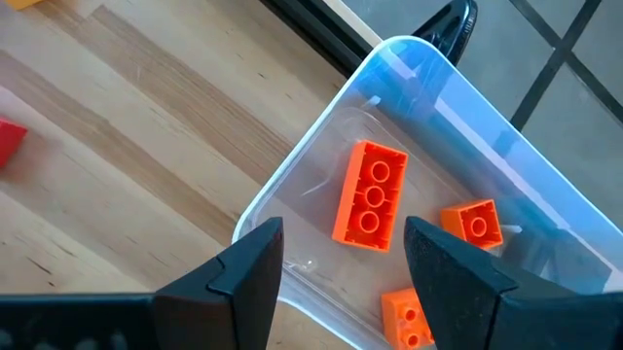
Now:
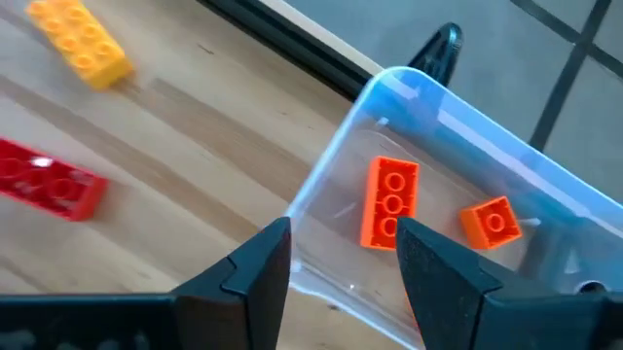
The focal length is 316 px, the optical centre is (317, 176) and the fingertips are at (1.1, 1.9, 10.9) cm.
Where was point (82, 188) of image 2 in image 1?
out of view
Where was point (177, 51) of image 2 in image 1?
out of view
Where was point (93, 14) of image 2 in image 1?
out of view
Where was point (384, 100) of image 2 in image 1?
[379, 76]
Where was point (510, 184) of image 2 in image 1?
[498, 186]
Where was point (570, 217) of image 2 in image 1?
[551, 228]
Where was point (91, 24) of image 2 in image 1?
out of view
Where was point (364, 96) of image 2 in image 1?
[360, 68]
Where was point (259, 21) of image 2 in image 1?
out of view
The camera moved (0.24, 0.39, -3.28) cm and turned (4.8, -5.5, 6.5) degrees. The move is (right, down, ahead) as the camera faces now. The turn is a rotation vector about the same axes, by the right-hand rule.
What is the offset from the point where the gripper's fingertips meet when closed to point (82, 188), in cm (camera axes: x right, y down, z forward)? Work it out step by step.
Same point in image 1: out of view, so can't triangulate
Depth by eye ≈ 20.0 cm
Right of the camera ≈ -15.1 cm
Down from the camera ≈ 0.8 cm
Offset = (right, down, depth) − fingertips = (-15.1, 0.8, 20.0) − (1.1, 1.9, 10.9) = (-16.2, -1.1, 9.1) cm
Between the fingers? no
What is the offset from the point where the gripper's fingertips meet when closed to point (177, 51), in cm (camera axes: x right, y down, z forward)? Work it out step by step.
Same point in image 1: out of view, so can't triangulate
Depth by eye ≈ 24.7 cm
Right of the camera = (x − centre x) × depth / focal length = (177 − 317) × 24.7 / 316 = -10.9 cm
Down from the camera = (y − centre y) × depth / focal length = (51 − 176) × 24.7 / 316 = -9.8 cm
Offset = (right, down, depth) − fingertips = (-10.9, -9.8, 24.7) − (1.1, 1.9, 10.9) = (-12.0, -11.7, 13.8) cm
Between the fingers? no
